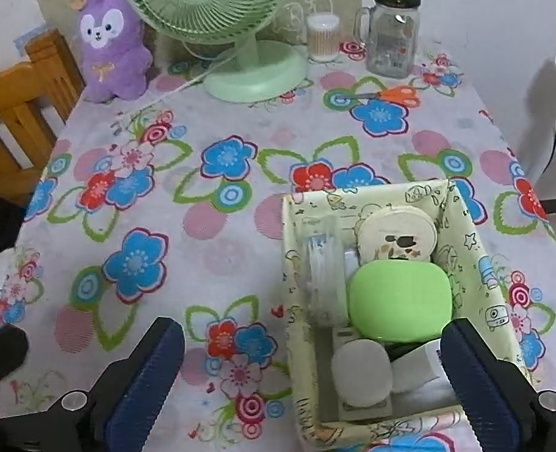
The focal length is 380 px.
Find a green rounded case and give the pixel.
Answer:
(400, 300)

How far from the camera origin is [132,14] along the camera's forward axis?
1.693 feet

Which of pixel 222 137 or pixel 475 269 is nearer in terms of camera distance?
pixel 475 269

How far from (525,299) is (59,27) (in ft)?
2.827

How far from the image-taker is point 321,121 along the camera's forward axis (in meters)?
0.511

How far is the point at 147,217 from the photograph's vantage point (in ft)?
1.466

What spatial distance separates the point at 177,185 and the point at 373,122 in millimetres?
281

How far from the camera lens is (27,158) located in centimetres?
79.9

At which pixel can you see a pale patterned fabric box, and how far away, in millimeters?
[472,260], 265 millimeters

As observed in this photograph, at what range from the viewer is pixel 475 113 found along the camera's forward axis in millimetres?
498

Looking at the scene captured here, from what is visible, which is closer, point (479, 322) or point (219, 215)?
point (479, 322)

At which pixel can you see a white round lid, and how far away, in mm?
(360, 375), 269 mm

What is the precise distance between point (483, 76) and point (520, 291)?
590mm

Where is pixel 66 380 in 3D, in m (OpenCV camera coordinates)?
(-0.232, 0.165, 0.336)

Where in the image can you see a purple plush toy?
(109, 40)

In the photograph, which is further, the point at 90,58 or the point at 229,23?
the point at 90,58

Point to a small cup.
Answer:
(322, 36)

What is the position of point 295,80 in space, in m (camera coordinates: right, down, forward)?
(0.024, -0.230, 0.566)

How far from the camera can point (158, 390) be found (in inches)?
3.83

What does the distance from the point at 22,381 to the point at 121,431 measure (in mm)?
392

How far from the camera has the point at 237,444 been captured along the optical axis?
291 mm

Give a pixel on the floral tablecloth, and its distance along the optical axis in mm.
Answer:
[191,225], 432 mm

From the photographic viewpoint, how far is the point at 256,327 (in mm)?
354
